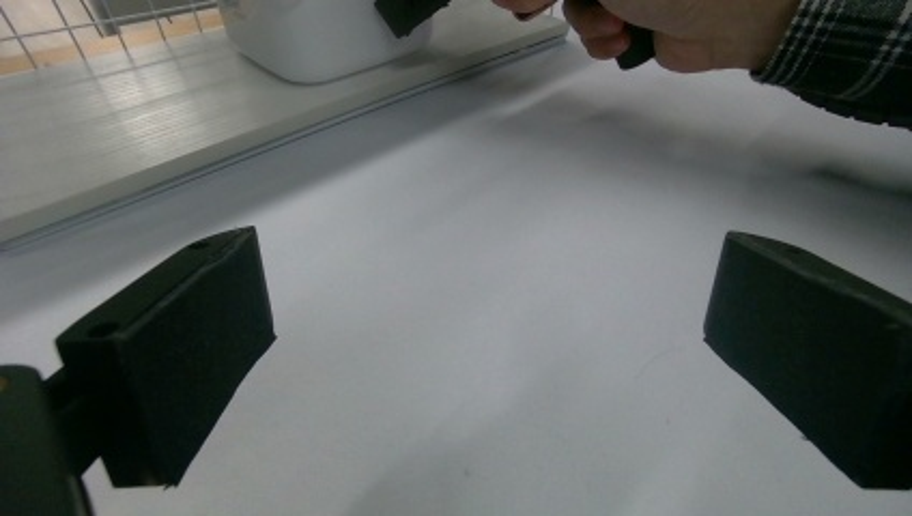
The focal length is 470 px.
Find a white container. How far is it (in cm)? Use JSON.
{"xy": [315, 39], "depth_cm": 25.8}
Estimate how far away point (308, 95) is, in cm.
27.0
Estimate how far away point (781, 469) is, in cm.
14.3
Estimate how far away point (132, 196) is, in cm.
21.8
